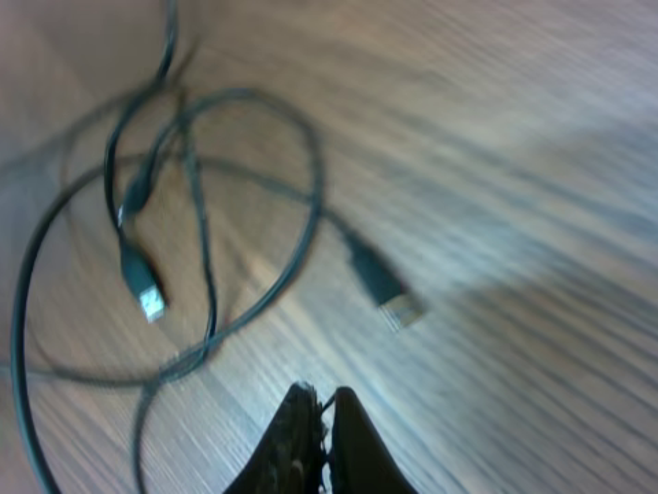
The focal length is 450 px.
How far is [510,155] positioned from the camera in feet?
0.582

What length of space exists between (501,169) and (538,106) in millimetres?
27

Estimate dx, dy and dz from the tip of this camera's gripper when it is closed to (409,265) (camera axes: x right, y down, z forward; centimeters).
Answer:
(3.5, -2.6, 10.2)

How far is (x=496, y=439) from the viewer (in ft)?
0.602

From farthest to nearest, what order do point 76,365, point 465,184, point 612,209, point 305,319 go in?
1. point 76,365
2. point 305,319
3. point 465,184
4. point 612,209

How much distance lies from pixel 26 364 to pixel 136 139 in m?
0.192

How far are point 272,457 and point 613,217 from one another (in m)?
0.156

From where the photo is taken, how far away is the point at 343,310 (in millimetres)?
211

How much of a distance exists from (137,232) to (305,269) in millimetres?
117

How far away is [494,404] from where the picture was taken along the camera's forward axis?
18.3cm

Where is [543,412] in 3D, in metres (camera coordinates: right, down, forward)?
(0.085, 0.066, 0.176)

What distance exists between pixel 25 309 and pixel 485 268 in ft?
1.049

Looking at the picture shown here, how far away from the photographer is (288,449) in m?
0.066

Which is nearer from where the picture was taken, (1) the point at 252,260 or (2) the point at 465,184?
(2) the point at 465,184

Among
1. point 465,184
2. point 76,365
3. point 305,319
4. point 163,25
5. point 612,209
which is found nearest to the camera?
point 612,209

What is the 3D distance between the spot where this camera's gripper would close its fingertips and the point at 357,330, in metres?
0.115

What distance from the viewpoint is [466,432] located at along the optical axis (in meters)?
0.189

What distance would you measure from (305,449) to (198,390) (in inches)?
8.08

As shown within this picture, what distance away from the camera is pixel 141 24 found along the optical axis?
0.261 meters

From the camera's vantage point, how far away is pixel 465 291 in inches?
7.36

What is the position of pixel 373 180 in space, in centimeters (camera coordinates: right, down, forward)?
(2.0, -3.0, 20.2)

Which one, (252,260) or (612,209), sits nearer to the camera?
(612,209)

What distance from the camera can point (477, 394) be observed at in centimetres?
18.6

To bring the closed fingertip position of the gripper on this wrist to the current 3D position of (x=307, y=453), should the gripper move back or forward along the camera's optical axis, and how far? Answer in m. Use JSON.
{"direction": "back", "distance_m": 0.029}

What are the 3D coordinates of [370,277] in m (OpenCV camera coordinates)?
(0.019, 0.014, 0.200)

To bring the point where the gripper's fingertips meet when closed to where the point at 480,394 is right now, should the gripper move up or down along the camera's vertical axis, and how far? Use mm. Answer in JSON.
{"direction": "down", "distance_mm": 27}

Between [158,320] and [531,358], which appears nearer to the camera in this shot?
[531,358]
